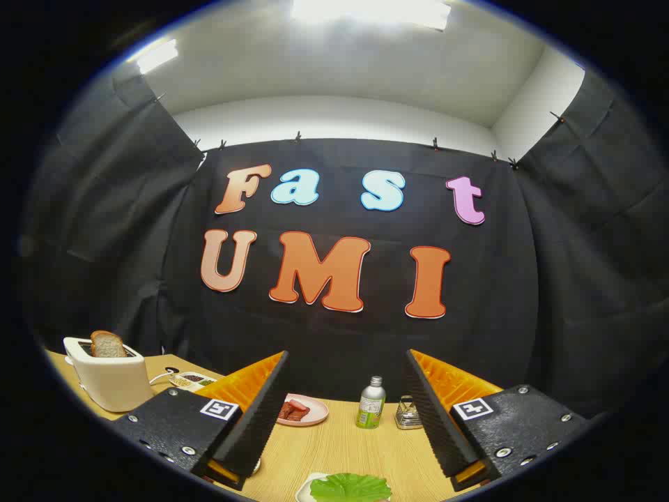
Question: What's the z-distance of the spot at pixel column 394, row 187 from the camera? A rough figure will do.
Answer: Estimated at 106 centimetres.

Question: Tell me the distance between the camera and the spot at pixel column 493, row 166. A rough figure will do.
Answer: Approximately 111 centimetres.

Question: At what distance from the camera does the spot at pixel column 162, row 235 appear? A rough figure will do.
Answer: 108 centimetres.

